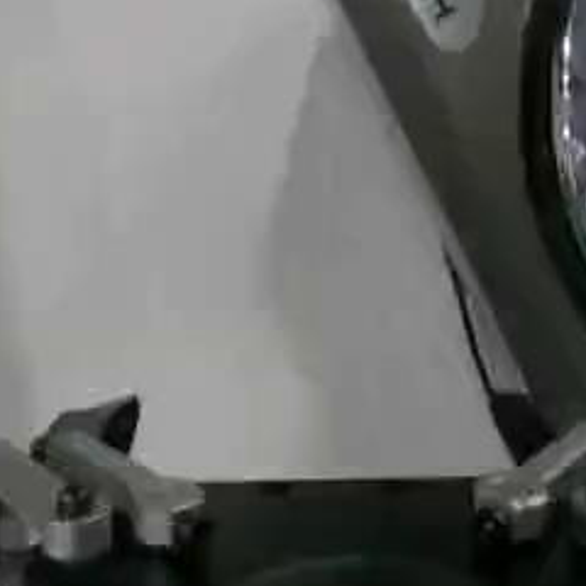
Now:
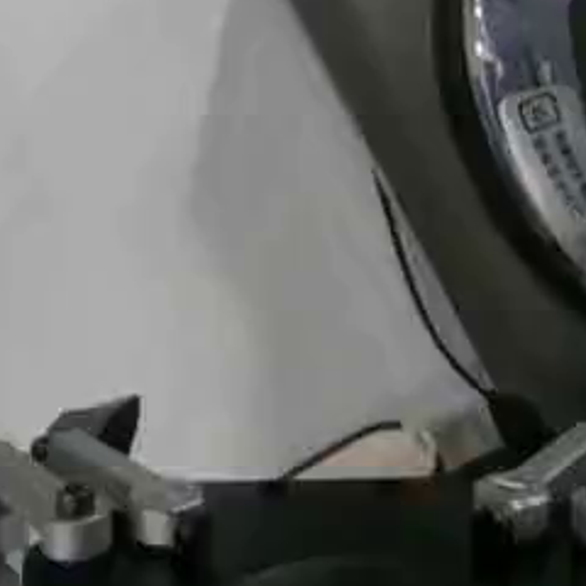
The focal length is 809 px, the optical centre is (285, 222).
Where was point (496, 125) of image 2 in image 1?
[582, 213]
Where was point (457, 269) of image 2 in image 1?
[535, 355]
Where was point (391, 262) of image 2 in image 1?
[460, 341]
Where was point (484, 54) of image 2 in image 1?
[571, 141]
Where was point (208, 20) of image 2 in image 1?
[289, 94]
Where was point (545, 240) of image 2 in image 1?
out of view
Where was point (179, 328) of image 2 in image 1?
[242, 395]
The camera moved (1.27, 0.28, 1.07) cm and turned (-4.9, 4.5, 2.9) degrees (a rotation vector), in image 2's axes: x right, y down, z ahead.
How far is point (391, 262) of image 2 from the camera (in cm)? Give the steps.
Same point in image 1: (460, 341)
Lens distortion: small
Corrected for the turn = (460, 341) rotated by (4.9, -4.5, -2.9) degrees = (397, 263)
Shift in x = 397 - 391 = 6 px, too small to triangulate
Depth ~ 147.1 cm
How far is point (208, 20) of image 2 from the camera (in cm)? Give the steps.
Same point in image 1: (289, 94)
Lens distortion: small
Corrected for the turn = (289, 94) rotated by (4.9, -4.5, -2.9) degrees = (216, 23)
Shift in x = 216 - 208 = 8 px, too small to triangulate
Depth ~ 143.3 cm
